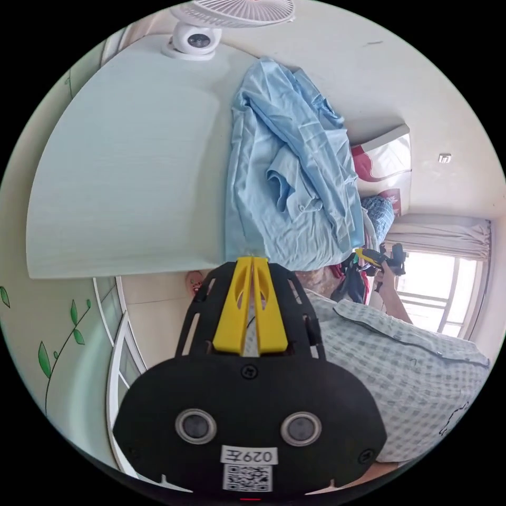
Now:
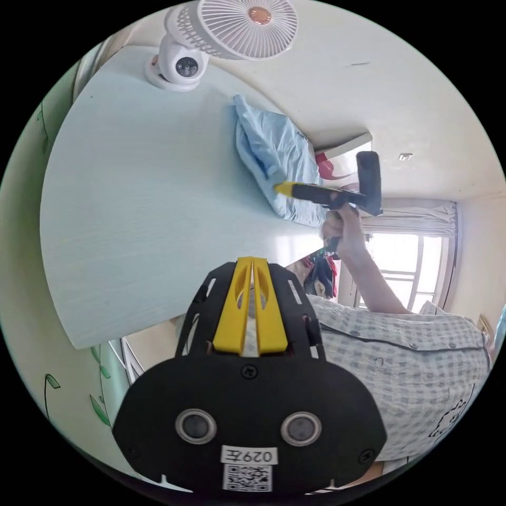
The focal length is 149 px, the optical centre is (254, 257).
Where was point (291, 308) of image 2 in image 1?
on the gripper
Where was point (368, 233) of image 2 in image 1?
[405, 251]
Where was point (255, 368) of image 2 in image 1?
on the gripper
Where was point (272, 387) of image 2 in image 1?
on the gripper
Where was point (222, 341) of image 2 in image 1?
on the gripper
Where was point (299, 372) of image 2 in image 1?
on the gripper
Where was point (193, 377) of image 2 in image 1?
on the gripper
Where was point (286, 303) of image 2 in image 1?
on the gripper
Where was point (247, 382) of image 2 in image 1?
on the gripper
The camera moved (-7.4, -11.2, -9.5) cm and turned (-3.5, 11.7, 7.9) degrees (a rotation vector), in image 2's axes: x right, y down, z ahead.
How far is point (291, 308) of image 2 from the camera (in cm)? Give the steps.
In image 1: it moves with the camera, so can't triangulate
Estimated depth: about 7.8 cm
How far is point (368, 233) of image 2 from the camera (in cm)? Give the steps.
In image 1: (405, 251)
Lens distortion: too large to triangulate
Estimated depth: about 212.5 cm
